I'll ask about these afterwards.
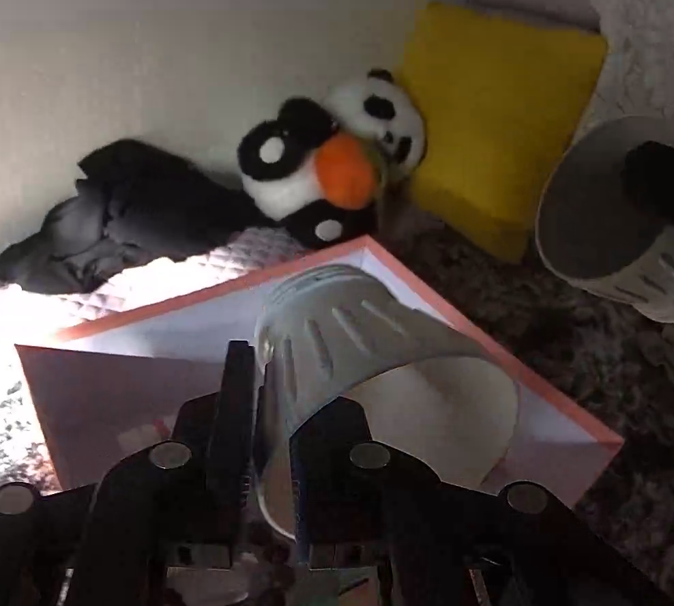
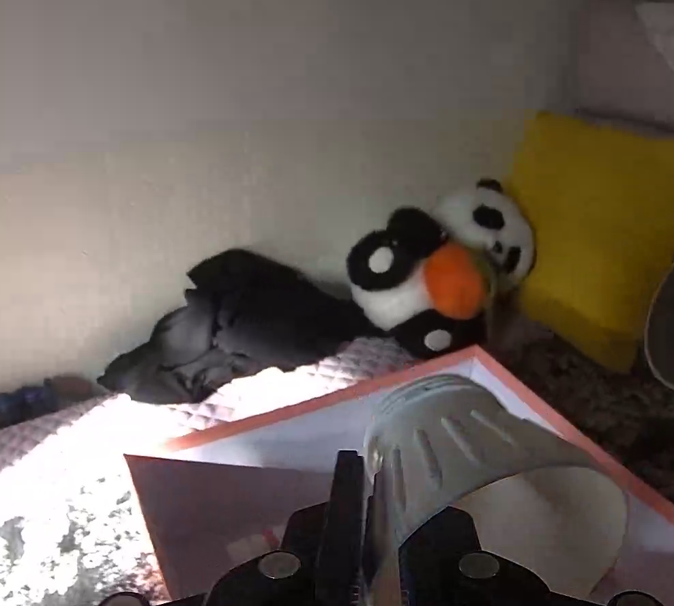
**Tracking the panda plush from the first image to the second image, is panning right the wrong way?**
no

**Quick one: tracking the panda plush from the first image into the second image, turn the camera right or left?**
right

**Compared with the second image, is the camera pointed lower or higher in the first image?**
lower

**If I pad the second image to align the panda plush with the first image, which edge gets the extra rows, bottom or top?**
bottom

